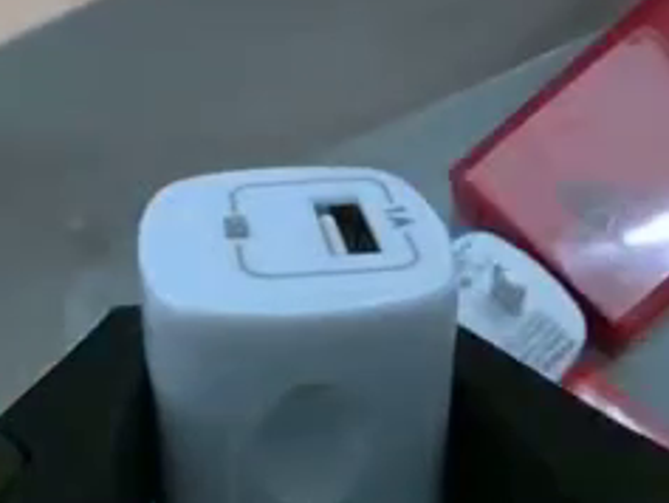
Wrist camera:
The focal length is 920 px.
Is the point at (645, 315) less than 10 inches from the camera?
Yes.

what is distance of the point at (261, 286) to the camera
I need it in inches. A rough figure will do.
3

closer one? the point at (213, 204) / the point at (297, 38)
point at (213, 204)

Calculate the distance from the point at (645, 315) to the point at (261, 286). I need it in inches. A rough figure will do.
4

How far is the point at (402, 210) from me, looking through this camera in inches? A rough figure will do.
3

